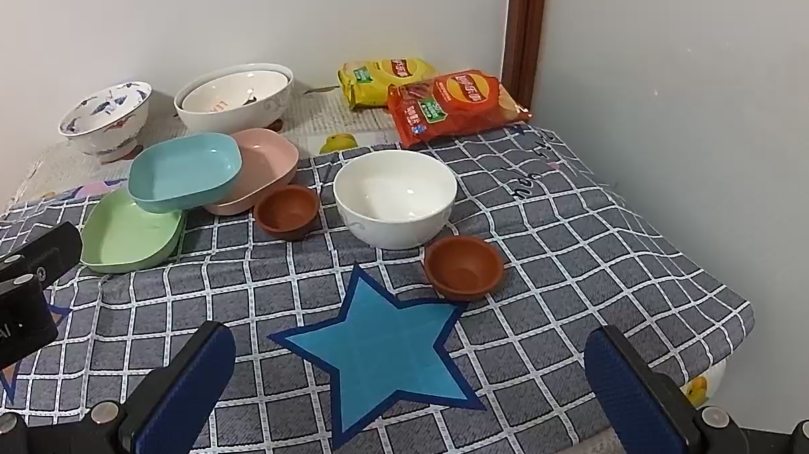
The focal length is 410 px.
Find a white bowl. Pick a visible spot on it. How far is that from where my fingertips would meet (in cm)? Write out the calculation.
Where the fingertips would meet: at (413, 322), depth ≈ 12.9 cm
White bowl: at (396, 198), depth ≈ 44.7 cm
Ahead = object depth - fingertip depth = 44.7 - 12.9 = 31.8 cm
Right of the fingertips ≈ -1.7 cm
Down from the fingertips ≈ -4.8 cm
Straight-line distance = sqrt(ahead^2 + right^2 + down^2) = sqrt(31.8^2 + (-1.7)^2 + (-4.8)^2) = 32.2 cm
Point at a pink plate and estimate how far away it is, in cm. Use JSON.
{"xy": [269, 156], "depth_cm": 52.5}
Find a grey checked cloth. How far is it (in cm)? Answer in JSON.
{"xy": [586, 265], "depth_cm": 39.5}
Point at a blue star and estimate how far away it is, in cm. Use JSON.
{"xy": [381, 352], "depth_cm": 32.2}
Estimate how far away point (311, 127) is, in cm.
61.6
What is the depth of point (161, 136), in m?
0.605
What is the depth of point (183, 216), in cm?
41.6
